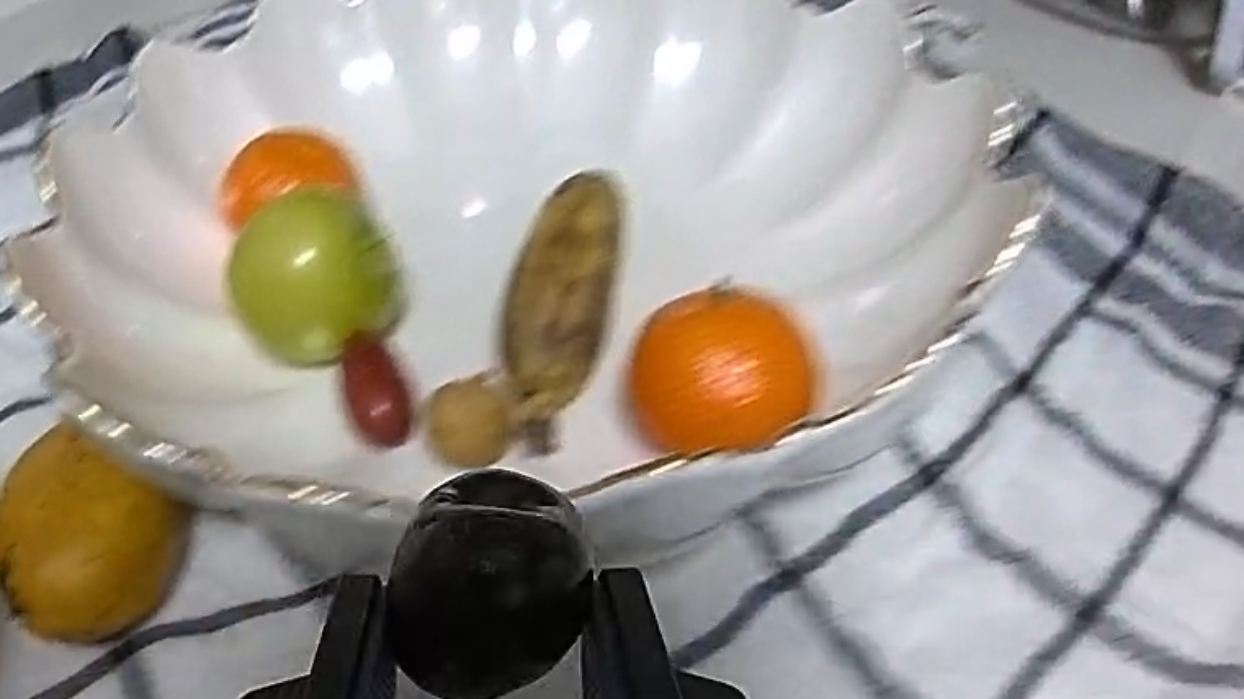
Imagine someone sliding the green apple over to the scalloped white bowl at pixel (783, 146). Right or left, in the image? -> Right
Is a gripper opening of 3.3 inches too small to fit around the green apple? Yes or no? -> No
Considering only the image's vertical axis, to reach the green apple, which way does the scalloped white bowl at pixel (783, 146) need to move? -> Down
